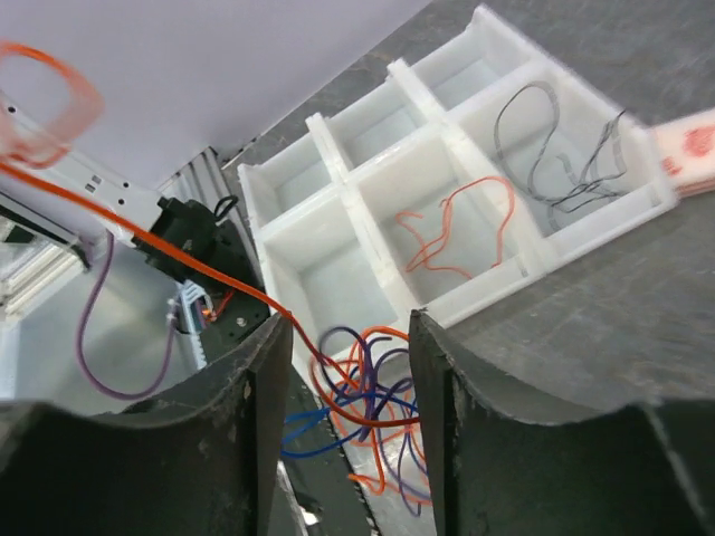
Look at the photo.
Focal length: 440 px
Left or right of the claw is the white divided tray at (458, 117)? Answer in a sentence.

That's right.

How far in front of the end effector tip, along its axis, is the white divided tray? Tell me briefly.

31.5cm more.

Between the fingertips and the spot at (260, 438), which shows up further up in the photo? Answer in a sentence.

In the photo, the fingertips appear further up.

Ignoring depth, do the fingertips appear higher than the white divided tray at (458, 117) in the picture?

No.

